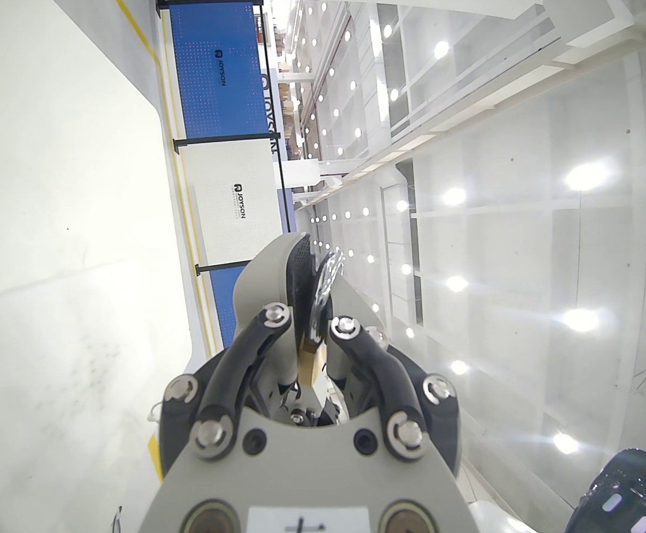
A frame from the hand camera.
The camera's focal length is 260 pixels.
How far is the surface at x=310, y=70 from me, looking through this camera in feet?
25.1 feet
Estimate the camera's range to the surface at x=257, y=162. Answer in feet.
9.2 feet
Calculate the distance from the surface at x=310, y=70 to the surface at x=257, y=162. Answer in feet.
22.4 feet
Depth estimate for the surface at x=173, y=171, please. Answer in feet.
8.6 feet
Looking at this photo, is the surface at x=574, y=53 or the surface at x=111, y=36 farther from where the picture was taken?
The surface at x=574, y=53
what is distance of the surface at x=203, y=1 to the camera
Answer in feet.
8.0 feet
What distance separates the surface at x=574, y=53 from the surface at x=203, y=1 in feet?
14.7 feet
